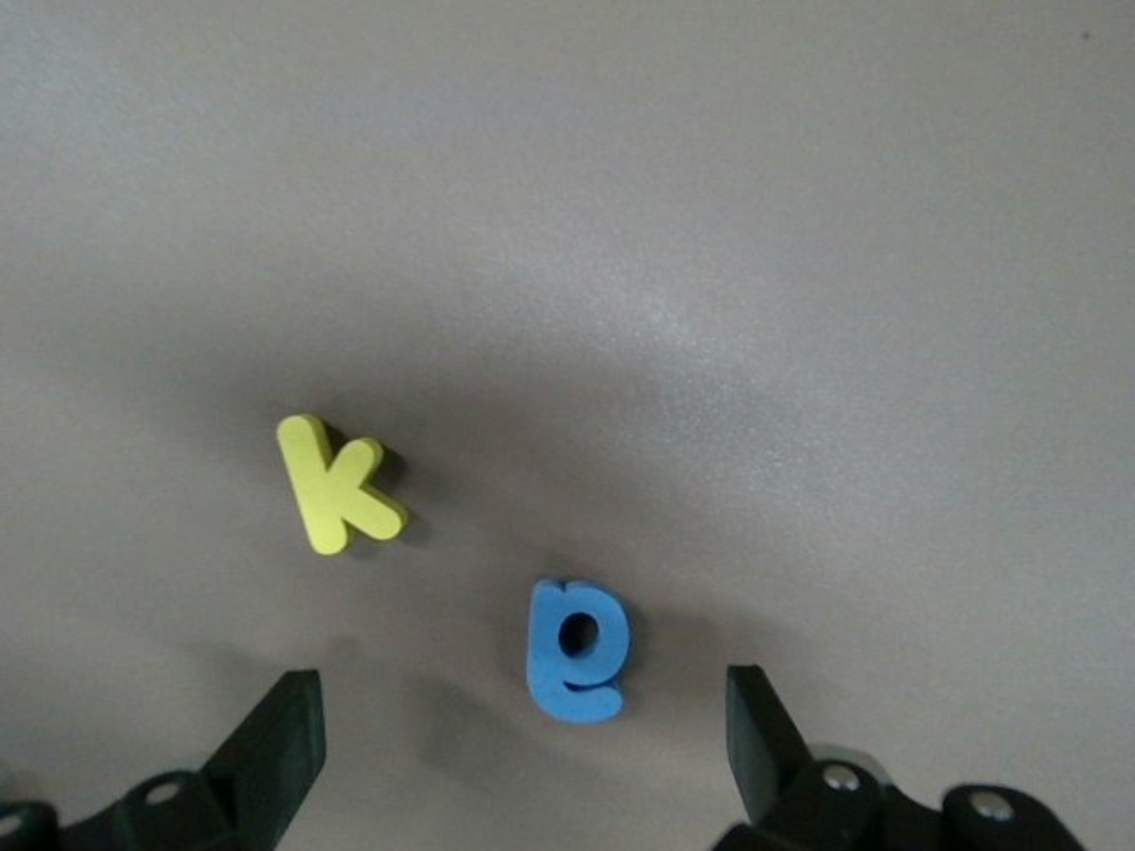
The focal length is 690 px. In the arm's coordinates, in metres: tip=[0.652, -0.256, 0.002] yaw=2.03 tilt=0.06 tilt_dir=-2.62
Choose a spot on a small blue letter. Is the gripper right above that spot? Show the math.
Small blue letter: at (577, 649)
Going straight down, the gripper lands at: (526, 678)
Gap right in the picture ≈ 0.012 m
Gap up in the picture ≈ 0.005 m
Picture right, in the arm's axes = (cos(yaw), sin(yaw)) = (cos(2.03), sin(2.03)) = (-0.443, 0.896)
Picture up, in the arm's axes = (-sin(yaw), cos(yaw)) = (-0.896, -0.443)
Move = gap right × picture right + gap up × picture up = 0.012 × (-0.443, 0.896) + 0.005 × (-0.896, -0.443) = (-0.010, 0.009) m
Target = tip + move = (0.652, -0.256) + (-0.010, 0.009) = (0.642, -0.247) m
Length of the move = √((-0.010)² + 0.009²) = 0.013 m
Lined up (within 0.02 m)? 0.013 < 0.02, so yes
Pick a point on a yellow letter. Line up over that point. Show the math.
Yellow letter: at (337, 481)
Going straight down, the gripper lands at: (526, 678)
Gap right in the picture ≈ -0.043 m
Gap up in the picture ≈ 0.048 m
Picture right, in the arm's axes = (cos(yaw), sin(yaw)) = (cos(2.03), sin(2.03)) = (-0.443, 0.896)
Picture up, in the arm's axes = (-sin(yaw), cos(yaw)) = (-0.896, -0.443)
Move = gap right × picture right + gap up × picture up = -0.043 × (-0.443, 0.896) + 0.048 × (-0.896, -0.443) = (-0.024, -0.060) m
Target = tip + move = (0.652, -0.256) + (-0.024, -0.060) = (0.628, -0.316) m
Length of the move = √((-0.024)² + (-0.060)²) = 0.065 m
Lined up to begin with (within 0.02 m)? 0.065 ≥ 0.02, so no
